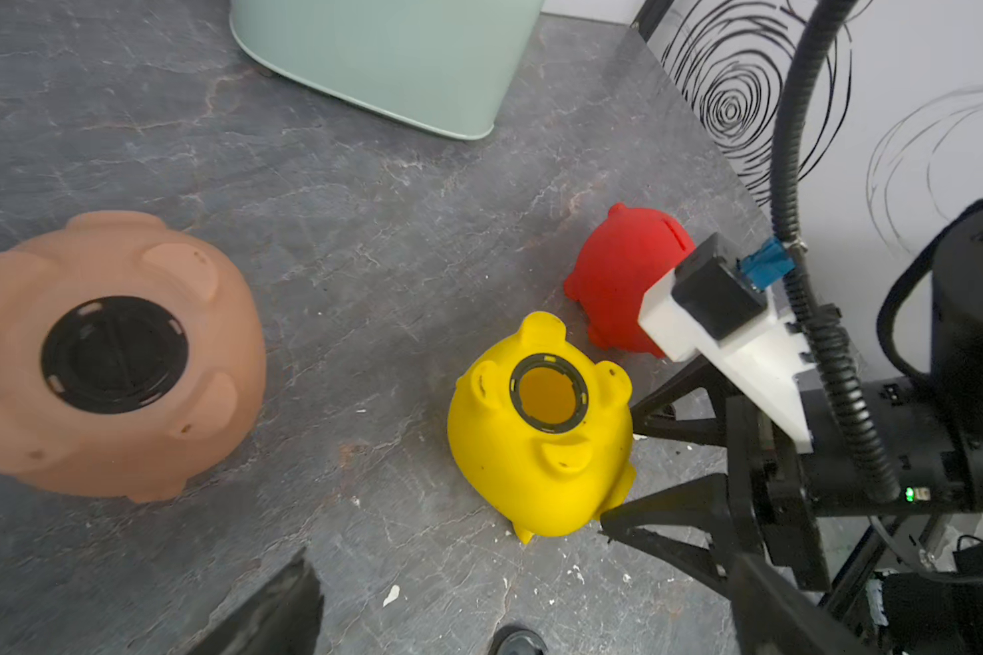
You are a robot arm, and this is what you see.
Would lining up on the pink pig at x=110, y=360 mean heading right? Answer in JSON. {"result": false}
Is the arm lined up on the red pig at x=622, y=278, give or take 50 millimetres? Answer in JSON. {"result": false}
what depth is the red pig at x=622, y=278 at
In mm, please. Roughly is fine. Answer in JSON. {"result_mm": 347}
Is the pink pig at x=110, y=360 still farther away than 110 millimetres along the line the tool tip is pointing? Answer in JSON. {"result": false}
